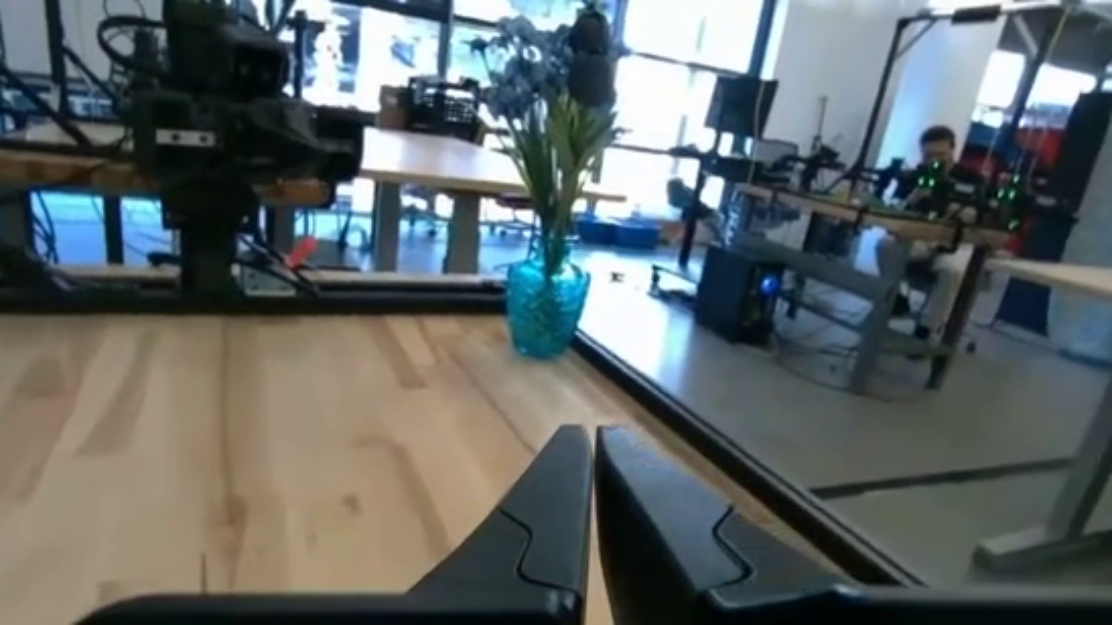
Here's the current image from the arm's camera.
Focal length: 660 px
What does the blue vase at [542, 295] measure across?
7.6 cm

